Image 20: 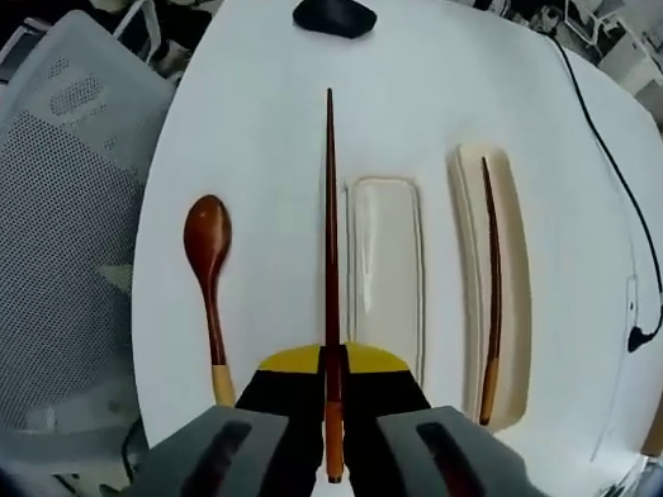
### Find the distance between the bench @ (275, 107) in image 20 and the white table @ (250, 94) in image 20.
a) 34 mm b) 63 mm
a

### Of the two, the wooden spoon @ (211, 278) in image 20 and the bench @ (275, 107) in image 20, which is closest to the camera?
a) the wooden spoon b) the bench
a

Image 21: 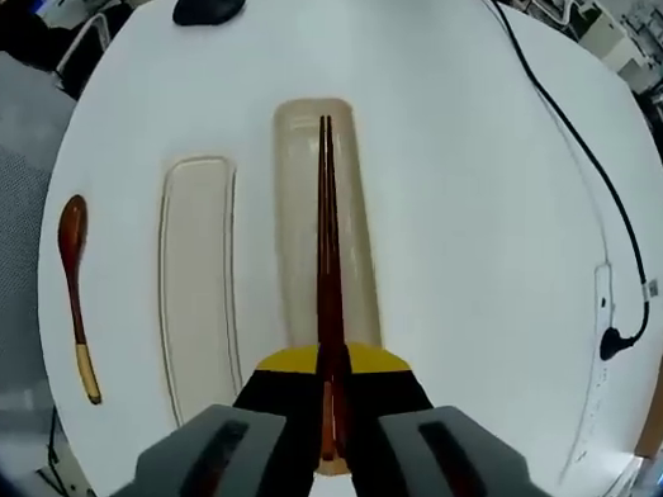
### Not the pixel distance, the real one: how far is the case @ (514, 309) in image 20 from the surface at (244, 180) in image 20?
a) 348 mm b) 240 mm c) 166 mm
b

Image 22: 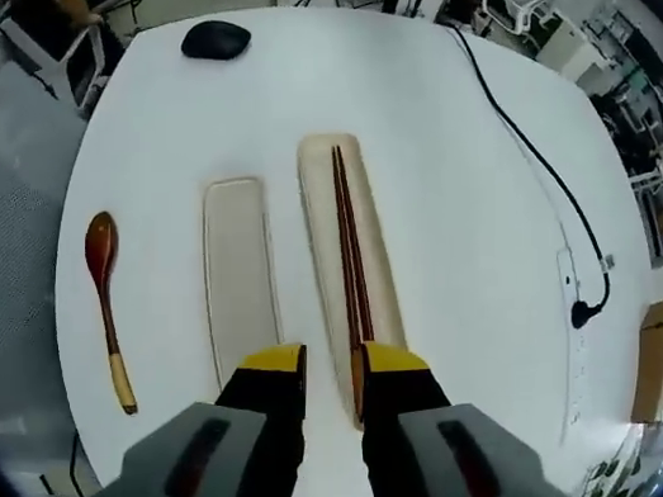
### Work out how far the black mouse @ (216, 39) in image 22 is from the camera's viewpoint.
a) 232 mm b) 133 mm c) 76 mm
a

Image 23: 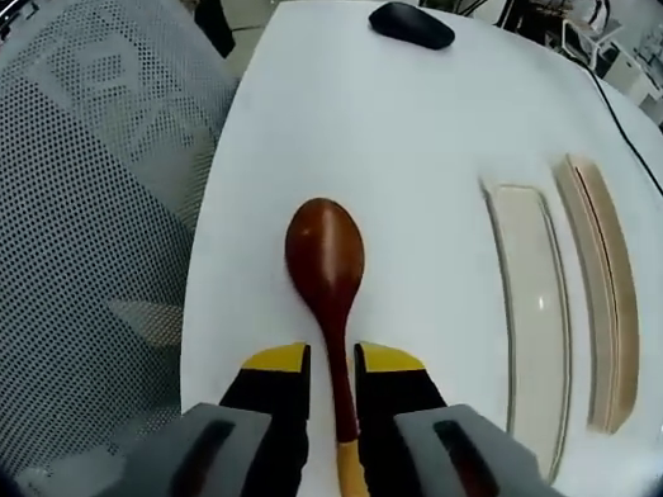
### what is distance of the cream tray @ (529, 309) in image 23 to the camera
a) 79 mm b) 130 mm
b

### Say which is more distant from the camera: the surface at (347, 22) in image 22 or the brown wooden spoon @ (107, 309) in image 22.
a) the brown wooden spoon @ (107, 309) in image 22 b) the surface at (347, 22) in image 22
b

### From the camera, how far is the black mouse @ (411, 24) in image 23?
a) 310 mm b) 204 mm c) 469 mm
b

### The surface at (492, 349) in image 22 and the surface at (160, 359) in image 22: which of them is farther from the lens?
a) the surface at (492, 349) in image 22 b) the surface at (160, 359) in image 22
a

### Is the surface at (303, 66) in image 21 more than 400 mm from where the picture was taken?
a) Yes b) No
b

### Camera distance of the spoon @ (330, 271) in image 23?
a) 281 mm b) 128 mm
b

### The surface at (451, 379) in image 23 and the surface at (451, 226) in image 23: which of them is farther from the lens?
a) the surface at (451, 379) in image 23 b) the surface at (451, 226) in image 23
b

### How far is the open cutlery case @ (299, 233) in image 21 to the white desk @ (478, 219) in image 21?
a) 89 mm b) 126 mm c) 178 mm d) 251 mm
b

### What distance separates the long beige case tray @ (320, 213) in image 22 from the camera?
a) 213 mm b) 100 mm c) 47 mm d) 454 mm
a

